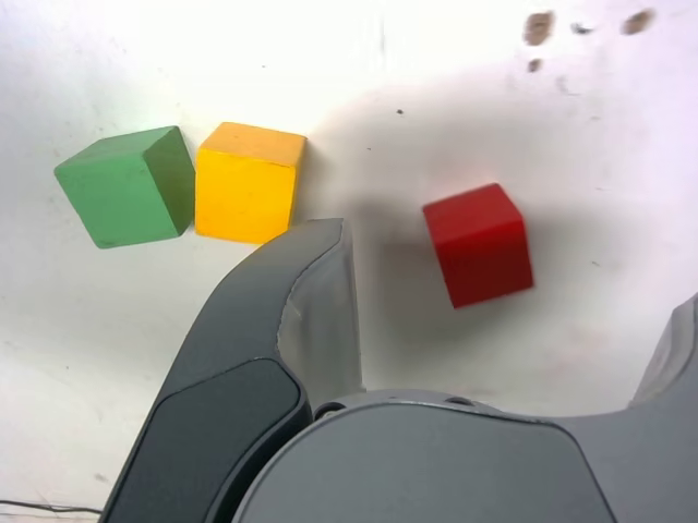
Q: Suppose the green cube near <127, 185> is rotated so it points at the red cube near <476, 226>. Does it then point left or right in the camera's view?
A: Right.
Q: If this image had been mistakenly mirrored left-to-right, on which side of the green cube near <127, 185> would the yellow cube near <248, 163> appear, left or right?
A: Left.
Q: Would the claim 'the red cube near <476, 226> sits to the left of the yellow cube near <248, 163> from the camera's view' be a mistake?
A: Yes.
